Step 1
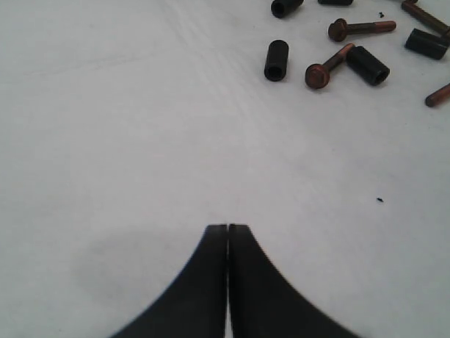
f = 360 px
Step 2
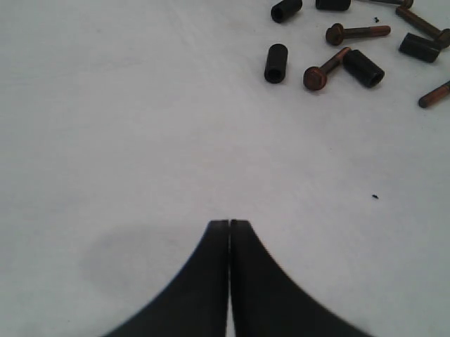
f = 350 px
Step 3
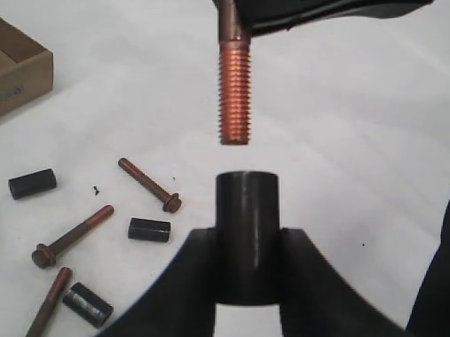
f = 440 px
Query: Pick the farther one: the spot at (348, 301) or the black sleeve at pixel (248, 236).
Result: the black sleeve at pixel (248, 236)
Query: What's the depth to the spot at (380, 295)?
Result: 41.9 centimetres
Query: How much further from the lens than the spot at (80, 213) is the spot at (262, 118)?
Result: 13.5 centimetres
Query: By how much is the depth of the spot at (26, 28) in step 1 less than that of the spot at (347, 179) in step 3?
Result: 19.8 centimetres
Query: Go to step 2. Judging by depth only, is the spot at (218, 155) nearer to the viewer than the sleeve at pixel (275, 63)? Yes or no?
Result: yes
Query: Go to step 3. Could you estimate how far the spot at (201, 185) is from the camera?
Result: 43.3 centimetres
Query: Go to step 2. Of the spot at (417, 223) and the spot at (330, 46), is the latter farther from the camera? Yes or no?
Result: yes
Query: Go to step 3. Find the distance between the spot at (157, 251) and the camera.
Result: 38.1 centimetres
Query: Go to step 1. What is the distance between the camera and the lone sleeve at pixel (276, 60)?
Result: 28.4 centimetres
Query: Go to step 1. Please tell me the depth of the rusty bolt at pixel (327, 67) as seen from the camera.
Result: 29.6 centimetres
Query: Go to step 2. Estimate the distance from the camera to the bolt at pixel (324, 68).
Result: 30.0 centimetres
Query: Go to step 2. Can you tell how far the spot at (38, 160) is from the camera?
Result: 22.6 centimetres
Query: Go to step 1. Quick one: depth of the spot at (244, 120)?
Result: 26.4 centimetres
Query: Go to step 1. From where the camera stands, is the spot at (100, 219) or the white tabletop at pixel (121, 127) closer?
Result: the spot at (100, 219)
